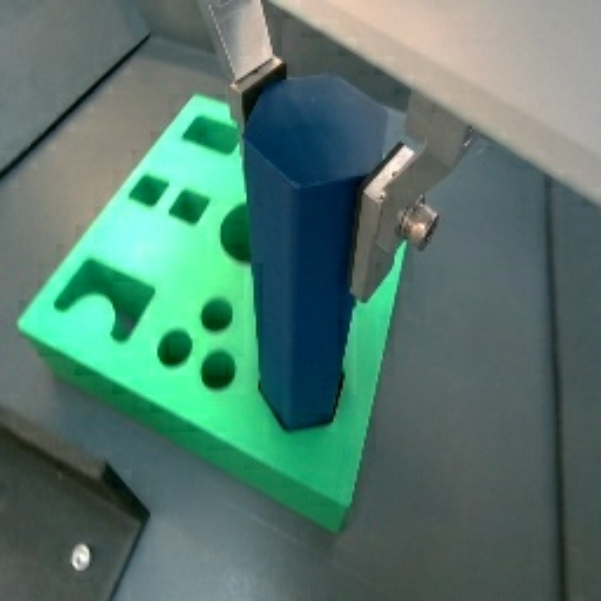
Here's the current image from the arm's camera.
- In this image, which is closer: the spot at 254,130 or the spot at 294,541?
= spot at 254,130
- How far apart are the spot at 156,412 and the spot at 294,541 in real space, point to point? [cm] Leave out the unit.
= 10.6
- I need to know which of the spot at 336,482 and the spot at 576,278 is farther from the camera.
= spot at 576,278
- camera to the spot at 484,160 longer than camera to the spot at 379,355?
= Yes
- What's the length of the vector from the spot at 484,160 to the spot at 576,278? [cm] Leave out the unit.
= 15.3
